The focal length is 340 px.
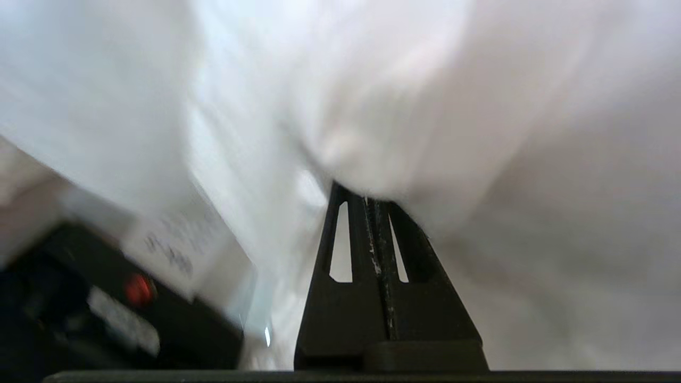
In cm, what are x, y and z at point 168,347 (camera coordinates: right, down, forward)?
(-18.8, 16.7, 37.2)

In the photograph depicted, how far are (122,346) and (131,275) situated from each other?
0.250 ft

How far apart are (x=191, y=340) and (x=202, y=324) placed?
2.0 cm

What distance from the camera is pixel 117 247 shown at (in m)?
0.395

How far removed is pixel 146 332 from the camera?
0.377m

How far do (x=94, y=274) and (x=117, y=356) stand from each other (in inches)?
3.72

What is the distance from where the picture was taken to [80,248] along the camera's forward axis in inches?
15.70

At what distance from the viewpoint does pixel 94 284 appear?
1.279 feet

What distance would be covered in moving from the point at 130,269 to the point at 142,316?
0.179 ft

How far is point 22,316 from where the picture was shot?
1.202ft

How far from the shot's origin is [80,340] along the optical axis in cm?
37.8

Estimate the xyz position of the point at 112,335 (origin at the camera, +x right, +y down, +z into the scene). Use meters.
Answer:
(-0.255, 0.158, 0.380)

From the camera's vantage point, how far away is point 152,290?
38.3 cm

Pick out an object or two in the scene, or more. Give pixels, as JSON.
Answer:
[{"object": "duvet", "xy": [405, 133]}]

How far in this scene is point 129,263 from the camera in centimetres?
39.0
